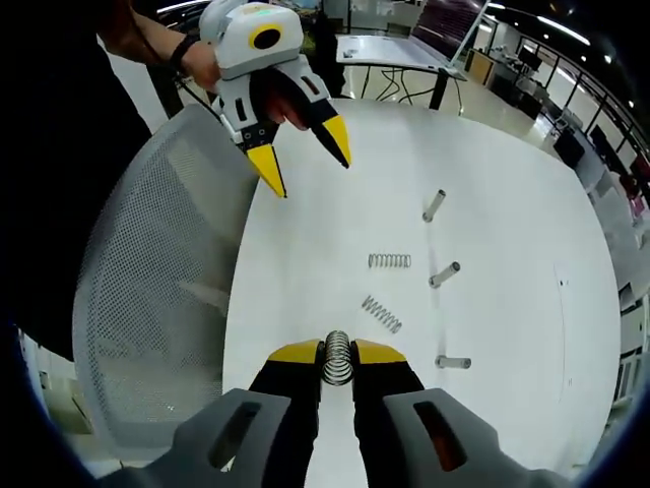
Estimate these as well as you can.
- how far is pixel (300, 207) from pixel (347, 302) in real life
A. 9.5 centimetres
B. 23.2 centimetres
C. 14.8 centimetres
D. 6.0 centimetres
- C
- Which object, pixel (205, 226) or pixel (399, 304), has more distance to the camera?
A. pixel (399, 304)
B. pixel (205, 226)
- B
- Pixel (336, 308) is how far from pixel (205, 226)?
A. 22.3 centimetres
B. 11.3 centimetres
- A
